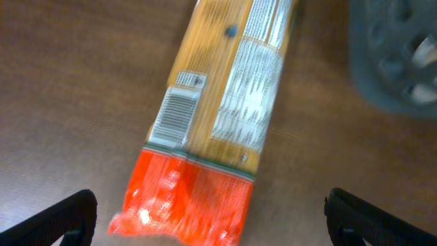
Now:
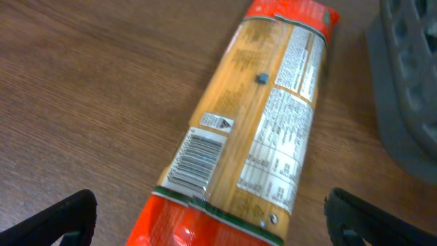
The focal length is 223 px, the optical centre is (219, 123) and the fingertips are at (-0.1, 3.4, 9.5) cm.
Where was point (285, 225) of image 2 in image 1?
[255, 160]
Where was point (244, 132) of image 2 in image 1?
[216, 86]
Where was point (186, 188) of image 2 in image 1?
[169, 141]
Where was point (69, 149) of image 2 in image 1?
[66, 118]
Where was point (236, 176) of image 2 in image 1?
[211, 126]
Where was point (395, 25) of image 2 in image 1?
out of view
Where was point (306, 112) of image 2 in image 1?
[274, 60]
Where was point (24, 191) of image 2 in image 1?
[37, 157]
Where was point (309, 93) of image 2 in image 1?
[277, 41]
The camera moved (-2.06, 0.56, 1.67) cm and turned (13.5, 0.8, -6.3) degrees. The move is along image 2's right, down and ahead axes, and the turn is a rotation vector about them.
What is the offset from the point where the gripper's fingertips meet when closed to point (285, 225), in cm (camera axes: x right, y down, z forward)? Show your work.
In image 1: (255, 160)
Lens distortion: small
Corrected for the turn = (255, 160) rotated by (-13.5, -0.8, 6.3) degrees = (247, 221)
Shift in x = 247 − 285 = -38 px
Pixels from centre = 247 − 219 = 28 px
Depth = (focal length × move right − pixels from centre × move ahead) ÷ shift = (223 × (-2.06) − 28 × 1.67) ÷ (-38) = (-459.38 − 46.76) ÷ (-38) = -506.14 ÷ (-38) = 13.3 cm
Right of the camera = (x − centre x) × depth ÷ focal length = (285 − 219) × 13.3 ÷ 223 = 3.9 cm
Down from the camera = (y − centre y) × depth ÷ focal length = (225 − 123) × 13.3 ÷ 223 = 6.1 cm
From the fingertips = (right, down, depth) − fingertips = (3.9, 6.1, 13.3) − (-0.1, 3.4, 9.5) = (4.0, 2.7, 3.8) cm
Between the fingers? no
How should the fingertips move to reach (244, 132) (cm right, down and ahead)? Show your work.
In image 1: (216, 86)
Lens distortion: small
Corrected for the turn = (216, 86) rotated by (-13.5, -0.8, 6.3) degrees = (214, 139)
Shift in x = 214 − 244 = -30 px
Pixels from centre = 214 − 219 = -5 px
Depth = (focal length × move right − pixels from centre × move ahead) ÷ shift = (223 × (-2.06) − (-5) × 1.67) ÷ (-30) = (-459.38 − (-8.35)) ÷ (-30) = -451.03 ÷ (-30) = 15.0 cm
Right of the camera = (x − centre x) × depth ÷ focal length = (244 − 219) × 15.0 ÷ 223 = 1.7 cm
Down from the camera = (y − centre y) × depth ÷ focal length = (132 − 123) × 15.0 ÷ 223 = 0.6 cm
From the fingertips = (right, down, depth) − fingertips = (1.7, 0.6, 15.0) − (-0.1, 3.4, 9.5) = (1.8, -2.8, 5.5) cm
Between the fingers? no
